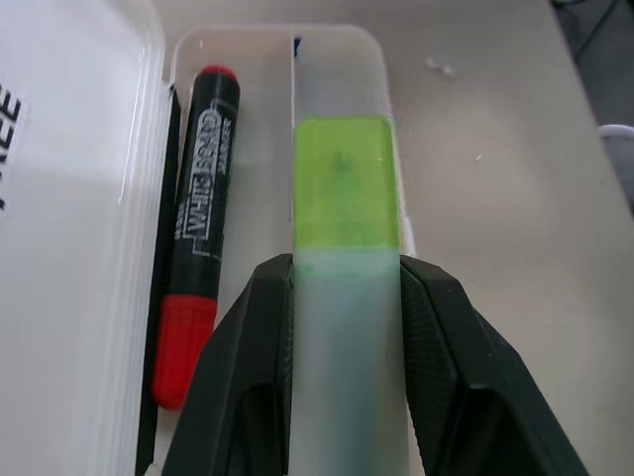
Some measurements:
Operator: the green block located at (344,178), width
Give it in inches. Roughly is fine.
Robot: 1 in
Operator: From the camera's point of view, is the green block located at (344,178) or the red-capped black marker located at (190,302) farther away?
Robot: the red-capped black marker
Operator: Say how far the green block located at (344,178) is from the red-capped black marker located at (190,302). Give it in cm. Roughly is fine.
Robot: 8 cm
